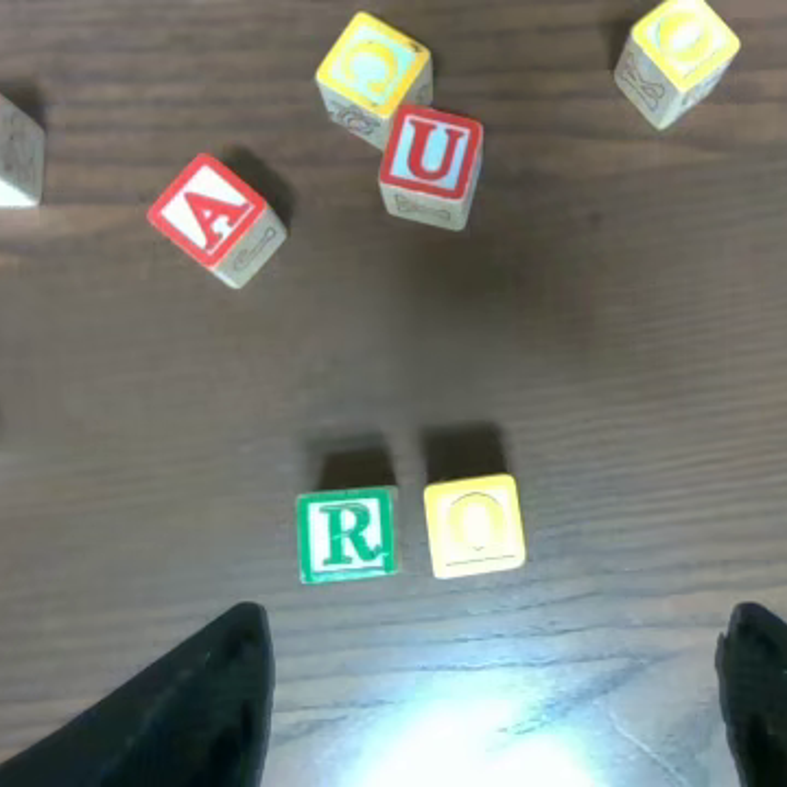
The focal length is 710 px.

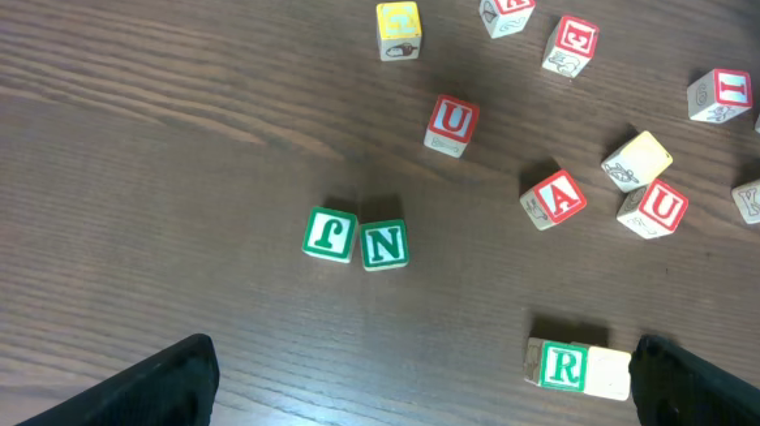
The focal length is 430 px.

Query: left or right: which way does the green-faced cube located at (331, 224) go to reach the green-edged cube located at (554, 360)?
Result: Right.
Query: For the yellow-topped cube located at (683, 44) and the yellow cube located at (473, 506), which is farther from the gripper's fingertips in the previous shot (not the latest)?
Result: The yellow-topped cube.
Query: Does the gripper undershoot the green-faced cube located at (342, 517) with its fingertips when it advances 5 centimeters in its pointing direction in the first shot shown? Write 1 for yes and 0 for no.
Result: 1
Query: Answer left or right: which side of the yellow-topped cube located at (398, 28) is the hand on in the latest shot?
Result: Right.
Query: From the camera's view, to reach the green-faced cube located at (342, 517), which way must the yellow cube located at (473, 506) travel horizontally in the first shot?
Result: Left.
